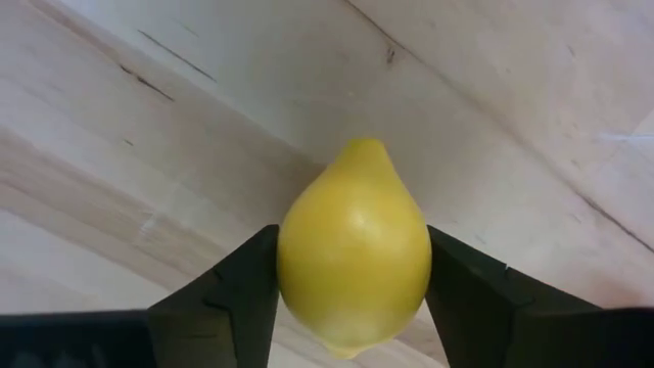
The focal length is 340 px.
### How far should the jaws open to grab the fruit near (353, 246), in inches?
1.7 inches

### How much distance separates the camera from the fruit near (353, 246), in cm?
8.2 centimeters

